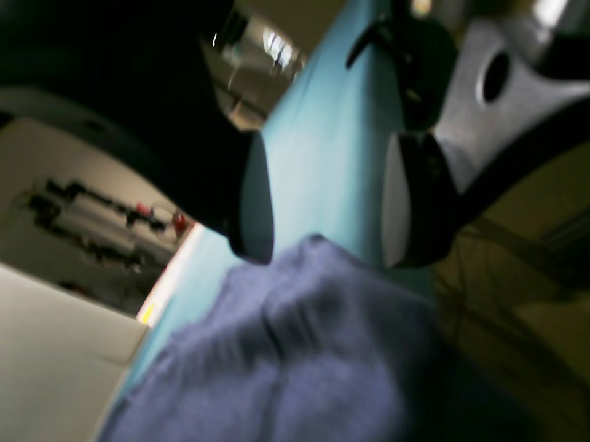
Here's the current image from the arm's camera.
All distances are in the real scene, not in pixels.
Pixel 329,282 lies at a distance from pixel 348,255 of about 15 millimeters.
The nearer to the camera, of pixel 348,255 and pixel 41,194, is pixel 348,255.
From the viewpoint of this photo, pixel 535,257 is 835 millimeters away.
